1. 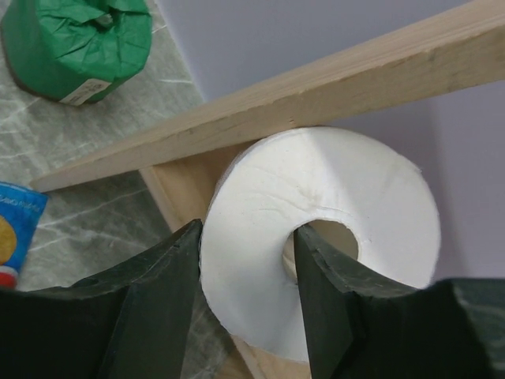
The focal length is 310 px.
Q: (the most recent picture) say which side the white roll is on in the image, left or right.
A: Right.
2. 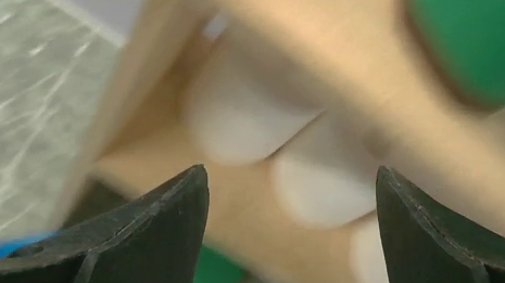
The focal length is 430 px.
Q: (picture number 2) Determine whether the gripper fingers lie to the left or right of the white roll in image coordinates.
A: Left.
